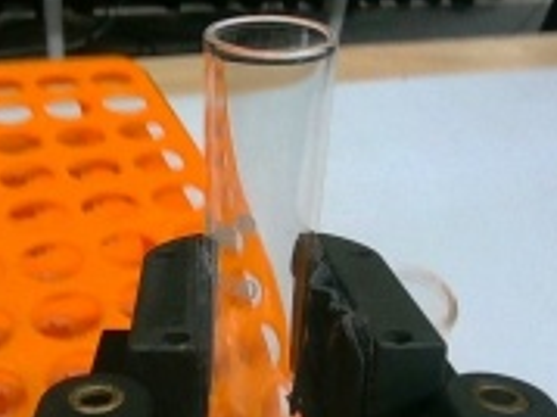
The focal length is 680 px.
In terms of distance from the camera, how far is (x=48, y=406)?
6.7 centimetres

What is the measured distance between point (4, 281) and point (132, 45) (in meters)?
1.913

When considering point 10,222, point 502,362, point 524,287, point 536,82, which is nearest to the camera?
point 10,222

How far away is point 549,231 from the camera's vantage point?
0.324 metres

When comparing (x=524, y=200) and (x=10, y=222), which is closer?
(x=10, y=222)

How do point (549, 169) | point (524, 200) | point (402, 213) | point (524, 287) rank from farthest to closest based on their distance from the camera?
point (549, 169)
point (524, 200)
point (402, 213)
point (524, 287)

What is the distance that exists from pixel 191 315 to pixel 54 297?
0.340 feet

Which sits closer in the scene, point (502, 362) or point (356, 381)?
point (356, 381)

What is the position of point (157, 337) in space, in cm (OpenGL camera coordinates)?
(-1.4, -1.5, -7.7)

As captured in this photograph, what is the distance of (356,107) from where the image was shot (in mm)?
402

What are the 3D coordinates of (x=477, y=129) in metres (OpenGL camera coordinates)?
(0.110, 0.043, -0.401)

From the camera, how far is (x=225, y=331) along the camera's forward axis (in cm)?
8.5

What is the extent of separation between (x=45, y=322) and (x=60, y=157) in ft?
0.259

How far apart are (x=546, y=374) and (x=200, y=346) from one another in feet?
0.662

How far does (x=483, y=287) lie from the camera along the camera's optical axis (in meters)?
0.282

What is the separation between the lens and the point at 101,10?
2.104 metres

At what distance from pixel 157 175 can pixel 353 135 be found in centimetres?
16.9

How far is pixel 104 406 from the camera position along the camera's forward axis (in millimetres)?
69

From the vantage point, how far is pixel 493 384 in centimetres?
7.6

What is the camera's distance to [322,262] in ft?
0.310

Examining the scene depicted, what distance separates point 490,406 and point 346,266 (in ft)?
0.090

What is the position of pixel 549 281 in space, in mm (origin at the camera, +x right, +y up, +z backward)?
(110, -31, -293)

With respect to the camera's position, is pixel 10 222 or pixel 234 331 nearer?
pixel 234 331
